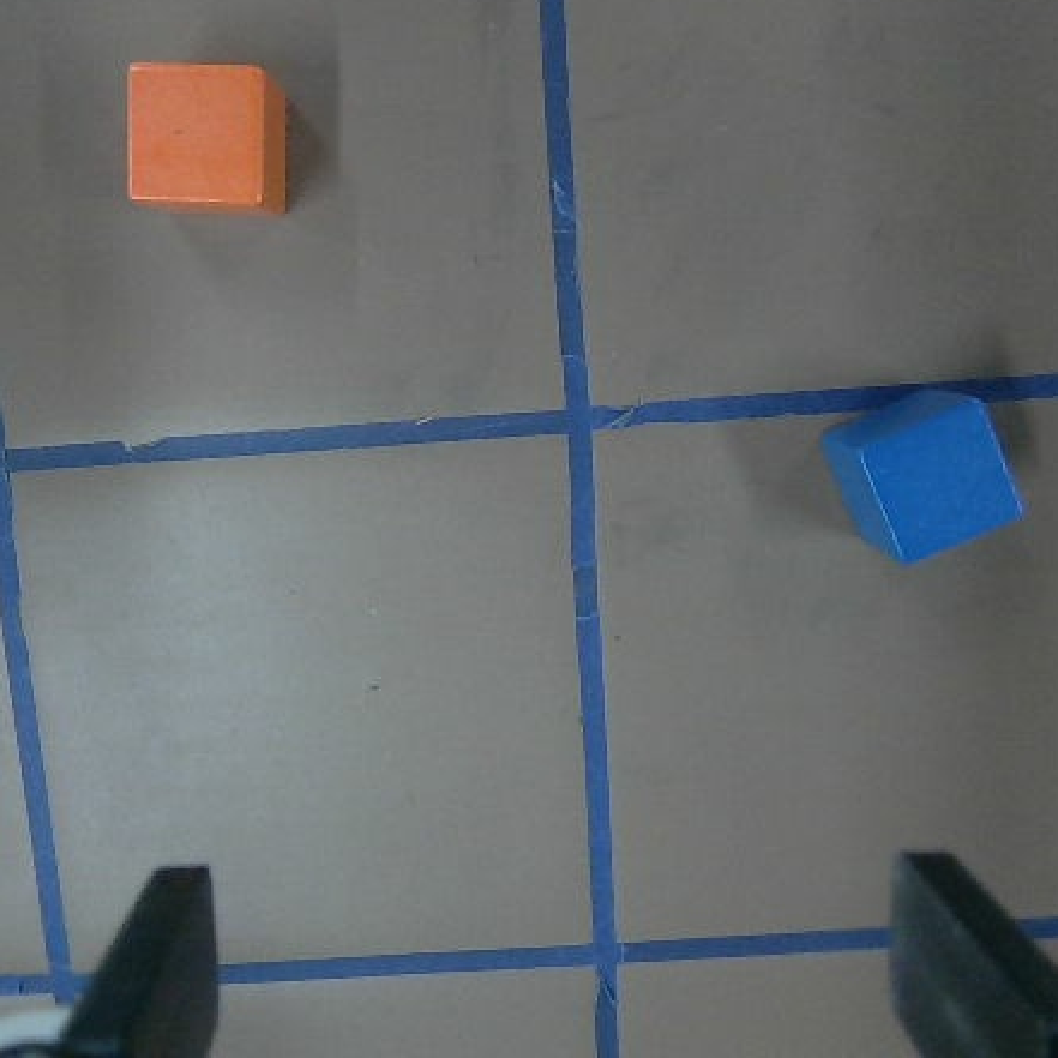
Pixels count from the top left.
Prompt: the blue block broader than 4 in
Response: no

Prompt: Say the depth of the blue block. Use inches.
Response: about 16 in

